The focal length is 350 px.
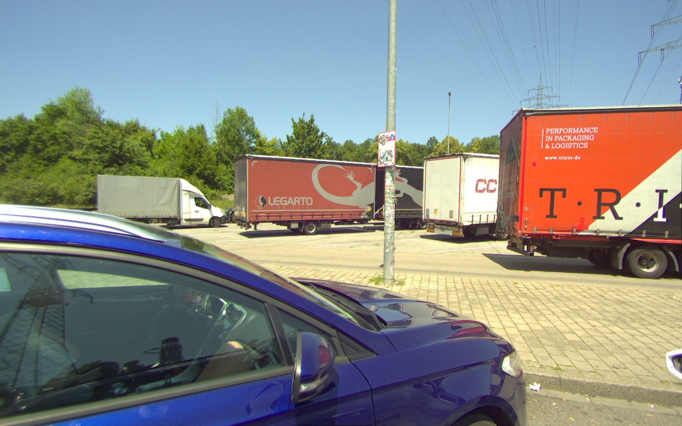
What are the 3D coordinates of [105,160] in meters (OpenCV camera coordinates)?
(-24.39, -5.42, 35.86)

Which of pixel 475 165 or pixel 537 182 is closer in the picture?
pixel 537 182

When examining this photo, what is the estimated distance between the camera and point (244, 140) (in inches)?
1871

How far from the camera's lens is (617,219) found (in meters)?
8.50

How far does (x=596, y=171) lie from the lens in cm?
862

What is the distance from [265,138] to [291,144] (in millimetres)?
4654

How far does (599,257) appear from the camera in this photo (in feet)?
28.6

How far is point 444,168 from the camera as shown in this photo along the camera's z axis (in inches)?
649

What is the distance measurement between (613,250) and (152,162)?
139 feet

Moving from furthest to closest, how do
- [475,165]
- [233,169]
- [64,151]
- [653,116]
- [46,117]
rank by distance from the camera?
[46,117] → [64,151] → [233,169] → [475,165] → [653,116]

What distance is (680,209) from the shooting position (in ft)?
27.0

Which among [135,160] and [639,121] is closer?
[639,121]

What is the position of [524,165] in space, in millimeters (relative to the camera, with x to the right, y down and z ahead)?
(4639, -1229, 8950)

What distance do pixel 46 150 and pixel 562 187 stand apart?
48.8m

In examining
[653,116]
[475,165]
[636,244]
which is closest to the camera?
[653,116]

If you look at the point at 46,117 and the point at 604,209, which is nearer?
the point at 604,209

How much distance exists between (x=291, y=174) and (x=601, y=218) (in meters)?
13.5

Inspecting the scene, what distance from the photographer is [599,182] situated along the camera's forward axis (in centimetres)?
861

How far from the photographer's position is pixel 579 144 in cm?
867

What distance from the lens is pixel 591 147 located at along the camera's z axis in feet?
28.3

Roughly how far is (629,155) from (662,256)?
2.53m

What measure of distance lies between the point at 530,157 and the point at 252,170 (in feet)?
41.3

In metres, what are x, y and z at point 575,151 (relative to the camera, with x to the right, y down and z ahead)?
(5.78, -1.54, 8.72)
